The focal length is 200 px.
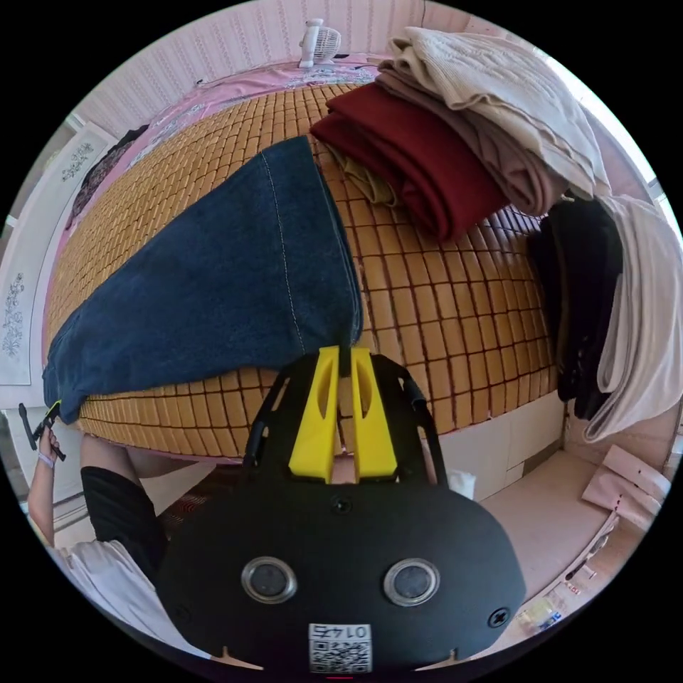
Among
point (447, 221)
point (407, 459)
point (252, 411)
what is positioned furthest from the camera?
point (252, 411)

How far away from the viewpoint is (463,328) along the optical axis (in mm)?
200

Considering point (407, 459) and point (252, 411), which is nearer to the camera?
point (407, 459)

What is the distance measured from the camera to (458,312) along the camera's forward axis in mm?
202

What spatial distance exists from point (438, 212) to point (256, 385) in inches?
10.19

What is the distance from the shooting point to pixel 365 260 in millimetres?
208

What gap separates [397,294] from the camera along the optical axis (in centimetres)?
20.5

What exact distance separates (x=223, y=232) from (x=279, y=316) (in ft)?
0.473

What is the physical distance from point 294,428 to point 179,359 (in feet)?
0.718

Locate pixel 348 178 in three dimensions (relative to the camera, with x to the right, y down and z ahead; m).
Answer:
(0.007, -0.233, 0.216)

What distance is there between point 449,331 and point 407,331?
0.049m

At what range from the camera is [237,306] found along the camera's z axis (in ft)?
0.642

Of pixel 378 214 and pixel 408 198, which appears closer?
pixel 408 198

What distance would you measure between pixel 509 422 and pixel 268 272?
3.907ft

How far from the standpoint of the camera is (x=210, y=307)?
0.197 meters

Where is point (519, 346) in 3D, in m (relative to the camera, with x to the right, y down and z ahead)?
(0.222, -0.003, 0.194)

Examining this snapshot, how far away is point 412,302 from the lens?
0.204 m

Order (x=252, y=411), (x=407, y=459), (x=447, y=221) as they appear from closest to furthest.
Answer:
(x=407, y=459), (x=447, y=221), (x=252, y=411)

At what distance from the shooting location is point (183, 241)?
19.7 centimetres

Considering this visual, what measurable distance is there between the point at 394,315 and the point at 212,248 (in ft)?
0.766

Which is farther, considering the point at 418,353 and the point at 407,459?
the point at 418,353

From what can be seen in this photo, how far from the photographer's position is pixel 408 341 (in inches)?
7.94

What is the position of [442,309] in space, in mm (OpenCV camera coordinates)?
(110, -43, 202)
